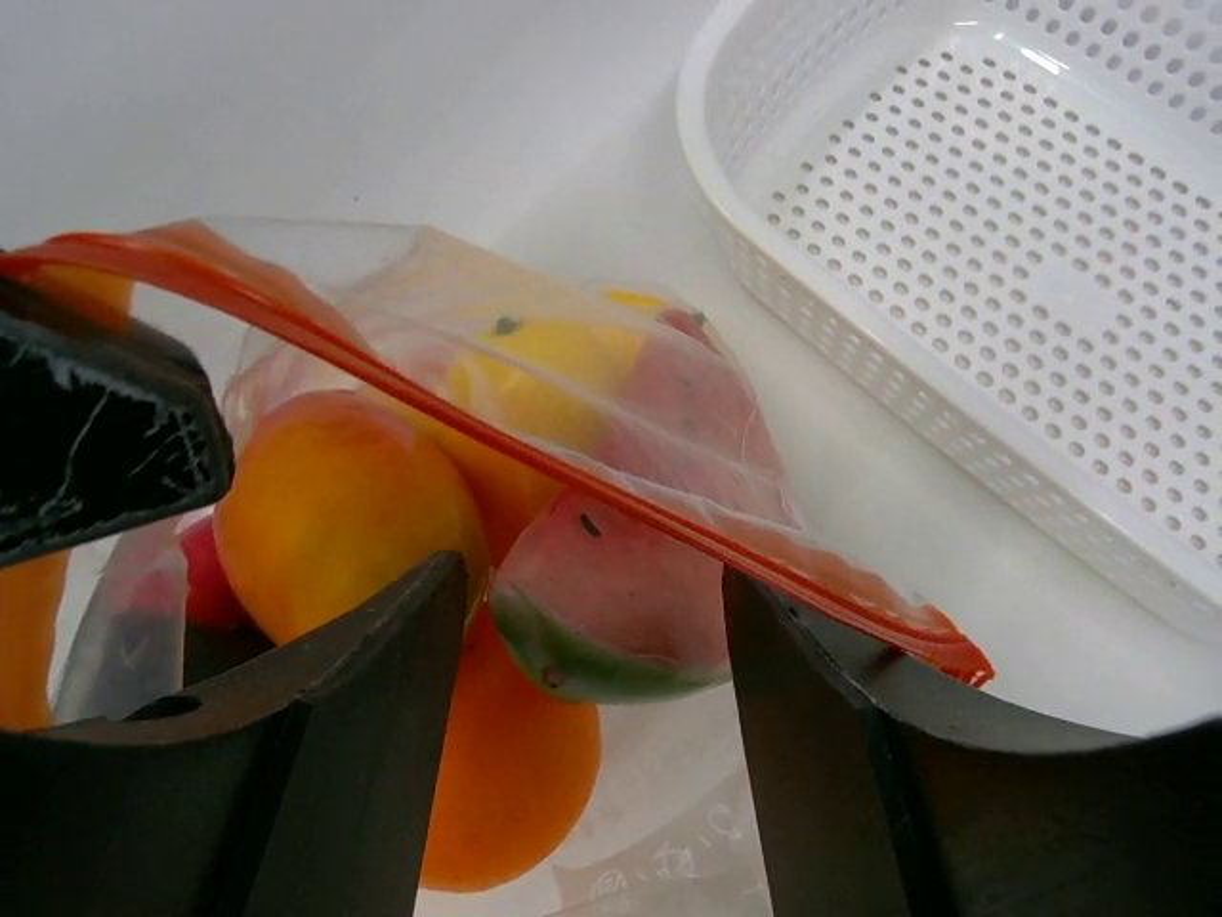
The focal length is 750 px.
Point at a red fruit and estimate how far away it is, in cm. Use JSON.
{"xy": [214, 606], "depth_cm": 17.2}
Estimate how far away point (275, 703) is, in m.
0.074
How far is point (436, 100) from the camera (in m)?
0.376
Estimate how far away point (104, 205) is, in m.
0.369
